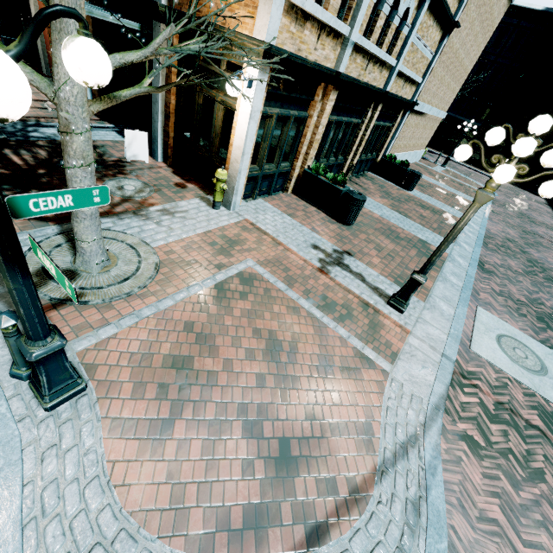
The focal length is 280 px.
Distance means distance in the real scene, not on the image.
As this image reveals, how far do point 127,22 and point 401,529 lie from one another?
34.2 feet

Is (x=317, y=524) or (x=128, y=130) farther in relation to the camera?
(x=128, y=130)

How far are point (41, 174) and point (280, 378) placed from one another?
6504mm

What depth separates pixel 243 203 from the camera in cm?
750

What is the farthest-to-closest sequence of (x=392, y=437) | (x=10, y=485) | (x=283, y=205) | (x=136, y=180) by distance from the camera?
(x=283, y=205)
(x=136, y=180)
(x=392, y=437)
(x=10, y=485)

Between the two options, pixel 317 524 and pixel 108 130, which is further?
pixel 108 130

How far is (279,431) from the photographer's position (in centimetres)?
334

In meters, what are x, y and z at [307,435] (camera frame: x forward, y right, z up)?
(3.40, 0.38, -1.95)

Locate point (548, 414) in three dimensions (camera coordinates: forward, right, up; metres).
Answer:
(4.96, 4.87, -2.47)

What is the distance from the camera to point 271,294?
5070mm

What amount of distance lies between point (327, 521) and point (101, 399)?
8.90 feet

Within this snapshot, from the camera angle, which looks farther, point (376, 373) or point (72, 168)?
point (376, 373)

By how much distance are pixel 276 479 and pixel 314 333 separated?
2176 mm

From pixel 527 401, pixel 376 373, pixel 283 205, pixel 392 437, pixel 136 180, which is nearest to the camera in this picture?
pixel 392 437

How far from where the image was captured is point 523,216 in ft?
59.0

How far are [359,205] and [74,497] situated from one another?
8037 millimetres

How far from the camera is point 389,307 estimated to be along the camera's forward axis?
19.0ft

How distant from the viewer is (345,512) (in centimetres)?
295

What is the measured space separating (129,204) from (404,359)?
6271 millimetres

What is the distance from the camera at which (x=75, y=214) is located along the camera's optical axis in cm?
373

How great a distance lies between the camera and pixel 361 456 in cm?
342

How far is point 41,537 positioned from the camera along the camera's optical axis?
2201mm

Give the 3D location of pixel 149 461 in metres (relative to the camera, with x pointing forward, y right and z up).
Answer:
(2.78, -1.27, -1.87)
